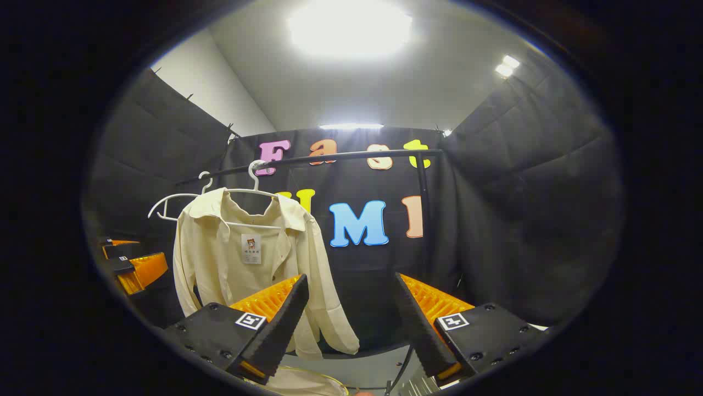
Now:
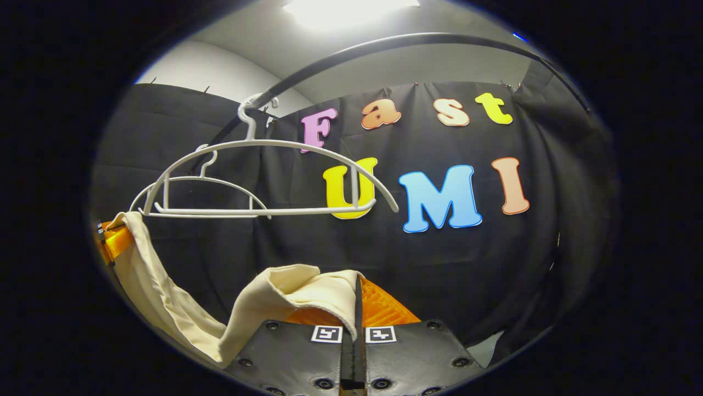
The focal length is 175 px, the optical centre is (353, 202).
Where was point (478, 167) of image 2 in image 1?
[390, 202]
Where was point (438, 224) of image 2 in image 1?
[356, 242]
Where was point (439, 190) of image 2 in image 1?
[358, 218]
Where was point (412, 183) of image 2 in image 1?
[339, 211]
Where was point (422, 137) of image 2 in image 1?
[352, 176]
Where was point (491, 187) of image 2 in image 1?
[399, 217]
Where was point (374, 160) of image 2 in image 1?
[312, 192]
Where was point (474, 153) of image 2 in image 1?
[389, 192]
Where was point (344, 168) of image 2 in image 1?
[288, 194]
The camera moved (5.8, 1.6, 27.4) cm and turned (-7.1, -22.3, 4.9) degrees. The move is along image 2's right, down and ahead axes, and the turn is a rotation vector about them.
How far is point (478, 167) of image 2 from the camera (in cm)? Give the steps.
Match in image 1: (390, 202)
Lens distortion: too large to triangulate
Depth ~ 63.6 cm
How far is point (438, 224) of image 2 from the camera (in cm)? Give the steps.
Match in image 1: (356, 242)
Lens distortion: too large to triangulate
Depth ~ 66.5 cm
